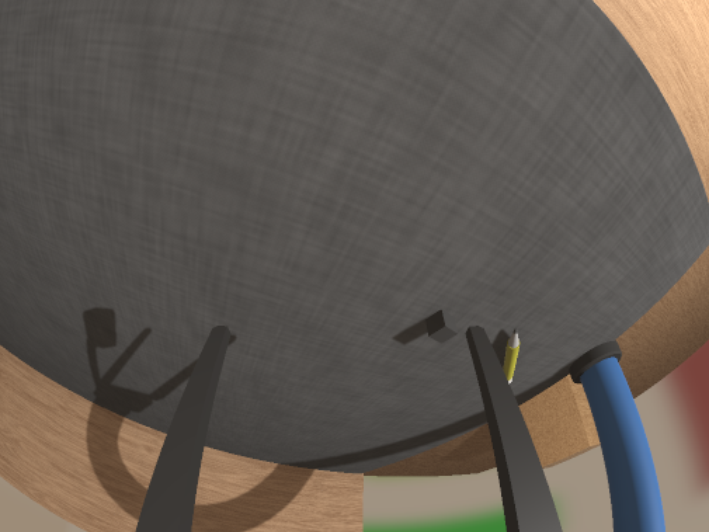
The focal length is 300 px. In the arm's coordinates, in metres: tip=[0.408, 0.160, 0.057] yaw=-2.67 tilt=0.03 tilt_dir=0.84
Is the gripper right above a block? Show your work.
Block: at (441, 326)
Going straight down, the gripper lands at: (352, 197)
Gap right in the image ~ 0.076 m
Gap up in the image ~ -0.108 m
Image right, in the arm's axes = (cos(yaw), sin(yaw)) = (cos(-2.67), sin(-2.67)) = (-0.891, -0.454)
Image up, in the arm's axes = (-sin(yaw), cos(yaw)) = (0.454, -0.891)
Move = gap right * image right + gap up * image up = 0.076 * (-0.891, -0.454) + (-0.108) * (0.454, -0.891) = (-0.117, 0.062) m
Target = tip + move = (0.408, 0.160) + (-0.117, 0.062) = (0.291, 0.222) m
Distance to move = sqrt((-0.117)**2 + 0.062**2) = 0.132 m
Lined up (within 0.02 m)? 0.132 >= 0.02, so no
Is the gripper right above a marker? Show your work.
Marker: at (511, 355)
Going straight down, the gripper lands at: (352, 197)
Gap right in the image ~ 0.174 m
Gap up in the image ~ -0.171 m
Image right, in the arm's axes = (cos(yaw), sin(yaw)) = (cos(-2.67), sin(-2.67)) = (-0.891, -0.454)
Image up, in the arm's axes = (-sin(yaw), cos(yaw)) = (0.454, -0.891)
Move = gap right * image right + gap up * image up = 0.174 * (-0.891, -0.454) + (-0.171) * (0.454, -0.891) = (-0.233, 0.073) m
Target = tip + move = (0.408, 0.160) + (-0.233, 0.073) = (0.175, 0.233) m
Distance to move = sqrt((-0.233)**2 + 0.073**2) = 0.244 m
Lined up (within 0.02 m)? 0.244 >= 0.02, so no
